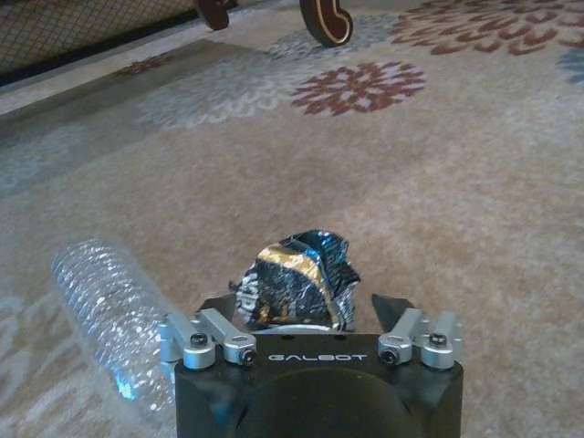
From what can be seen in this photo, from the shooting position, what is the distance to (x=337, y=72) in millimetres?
638

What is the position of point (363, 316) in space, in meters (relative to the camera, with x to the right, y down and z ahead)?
(0.053, 0.066, 0.247)

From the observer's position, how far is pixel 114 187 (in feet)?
1.603

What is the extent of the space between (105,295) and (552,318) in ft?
0.948

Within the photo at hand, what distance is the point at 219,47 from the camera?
3.401ft

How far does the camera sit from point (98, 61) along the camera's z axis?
53.20 inches

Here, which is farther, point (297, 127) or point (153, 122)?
point (153, 122)

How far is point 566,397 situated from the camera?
0.598 ft

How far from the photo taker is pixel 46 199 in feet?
1.676

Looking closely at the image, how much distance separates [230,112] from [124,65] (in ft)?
2.610

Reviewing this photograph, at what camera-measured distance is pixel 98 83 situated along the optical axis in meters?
1.051

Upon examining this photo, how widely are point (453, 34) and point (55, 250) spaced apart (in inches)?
28.76

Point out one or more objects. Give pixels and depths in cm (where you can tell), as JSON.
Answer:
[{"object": "beige flower-medallion carpet floor", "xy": [438, 210], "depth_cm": 30.9}, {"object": "clear ribbed plastic bottle", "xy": [110, 306]}]

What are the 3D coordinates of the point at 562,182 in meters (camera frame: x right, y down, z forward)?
(0.234, -0.033, 0.301)

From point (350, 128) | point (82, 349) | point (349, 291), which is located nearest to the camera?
point (349, 291)

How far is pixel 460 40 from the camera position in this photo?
0.622 metres

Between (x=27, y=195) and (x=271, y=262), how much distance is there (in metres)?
0.489

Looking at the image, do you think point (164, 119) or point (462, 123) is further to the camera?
point (164, 119)
